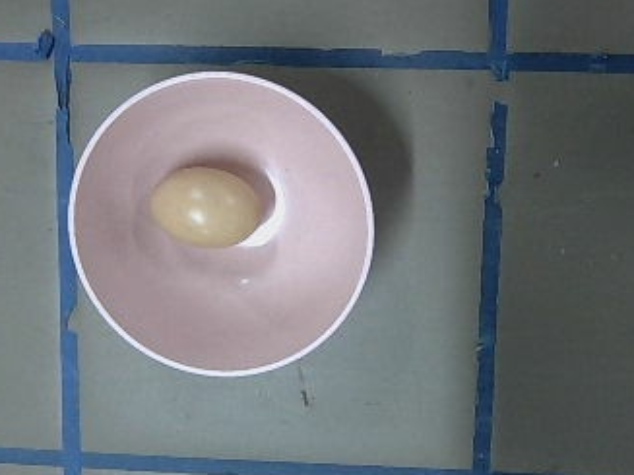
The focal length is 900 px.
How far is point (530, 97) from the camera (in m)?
0.484
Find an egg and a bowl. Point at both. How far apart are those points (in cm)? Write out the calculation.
Egg: at (206, 208), depth ≈ 46.7 cm
Bowl: at (245, 307), depth ≈ 49.4 cm
Offset across the image ≈ 5.7 cm
Depth offset = 49.4 - 46.7 = 2.7 cm
Total distance = √(offset across the image² + depth offset²) = √(5.7² + 2.7²) = 6.3 cm
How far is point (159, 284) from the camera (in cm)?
48.7
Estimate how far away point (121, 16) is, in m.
0.492
